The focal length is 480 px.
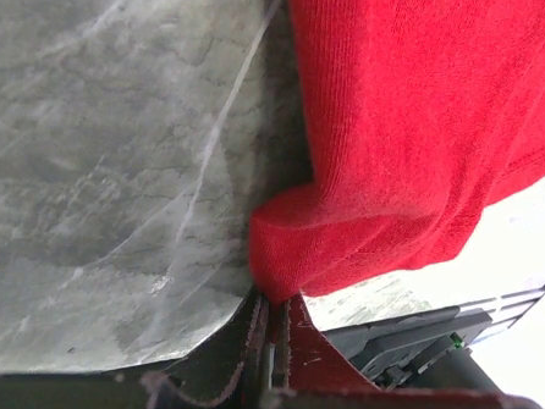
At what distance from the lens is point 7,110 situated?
0.237 ft

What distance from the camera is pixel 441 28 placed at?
0.352ft

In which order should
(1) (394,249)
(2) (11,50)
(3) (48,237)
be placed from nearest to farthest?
(2) (11,50) < (3) (48,237) < (1) (394,249)

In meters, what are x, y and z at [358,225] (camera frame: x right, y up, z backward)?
(0.026, -0.006, -0.140)

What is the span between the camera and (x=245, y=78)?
9.2 centimetres

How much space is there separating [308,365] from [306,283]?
0.061m

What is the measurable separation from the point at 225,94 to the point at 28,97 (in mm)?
33

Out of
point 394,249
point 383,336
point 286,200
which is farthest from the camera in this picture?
point 383,336

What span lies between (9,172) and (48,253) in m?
0.021

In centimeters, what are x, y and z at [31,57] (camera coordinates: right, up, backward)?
(-3.3, 2.0, -6.9)

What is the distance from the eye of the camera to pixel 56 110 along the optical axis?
76 mm

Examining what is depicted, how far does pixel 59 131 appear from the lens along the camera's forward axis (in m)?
0.079

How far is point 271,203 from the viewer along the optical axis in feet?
0.390

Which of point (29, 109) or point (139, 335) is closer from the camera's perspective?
point (29, 109)

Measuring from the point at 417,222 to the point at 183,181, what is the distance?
0.086 m

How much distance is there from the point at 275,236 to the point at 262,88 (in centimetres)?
4.1

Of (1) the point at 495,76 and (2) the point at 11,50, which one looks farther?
(1) the point at 495,76

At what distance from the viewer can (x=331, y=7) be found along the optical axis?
8.3 cm

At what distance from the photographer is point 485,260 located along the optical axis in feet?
0.923

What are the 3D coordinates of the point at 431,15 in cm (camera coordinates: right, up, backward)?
(3.4, 4.0, -10.3)

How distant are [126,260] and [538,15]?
0.118 metres

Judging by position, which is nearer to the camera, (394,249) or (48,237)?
(48,237)

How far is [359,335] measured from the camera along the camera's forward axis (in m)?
0.235
